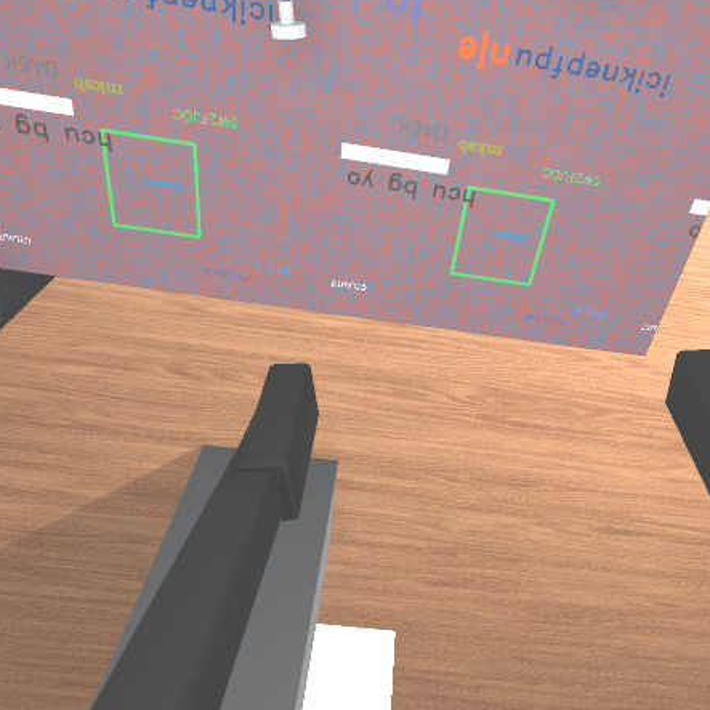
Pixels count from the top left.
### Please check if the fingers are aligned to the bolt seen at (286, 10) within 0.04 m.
no

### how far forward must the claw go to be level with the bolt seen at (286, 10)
0.303 m

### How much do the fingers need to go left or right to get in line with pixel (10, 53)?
0.261 m left

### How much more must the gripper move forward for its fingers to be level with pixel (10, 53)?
0.320 m

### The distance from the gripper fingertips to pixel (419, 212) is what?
0.332 m

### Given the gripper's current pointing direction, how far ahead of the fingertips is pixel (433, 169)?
0.314 m

